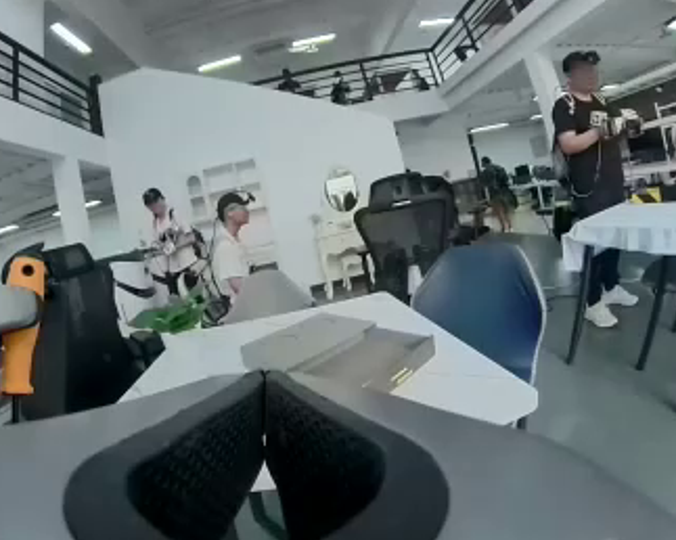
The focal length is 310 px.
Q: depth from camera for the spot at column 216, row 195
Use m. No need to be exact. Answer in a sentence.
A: From the lens, the spot at column 216, row 195 is about 3.62 meters away.
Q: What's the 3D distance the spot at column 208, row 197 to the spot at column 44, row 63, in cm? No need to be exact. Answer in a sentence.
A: The segment joining the spot at column 208, row 197 and the spot at column 44, row 63 has a length of 279 centimeters.
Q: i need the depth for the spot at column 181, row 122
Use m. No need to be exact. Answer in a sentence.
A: Looking through the camera, the spot at column 181, row 122 is about 3.43 meters away.
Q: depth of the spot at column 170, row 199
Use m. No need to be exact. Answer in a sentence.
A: Seen from the camera, the spot at column 170, row 199 lies at a depth of 3.52 meters.
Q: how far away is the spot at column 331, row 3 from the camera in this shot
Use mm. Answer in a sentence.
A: The spot at column 331, row 3 sits 5303 millimeters from the camera.
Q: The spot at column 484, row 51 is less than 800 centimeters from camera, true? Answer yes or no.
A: yes
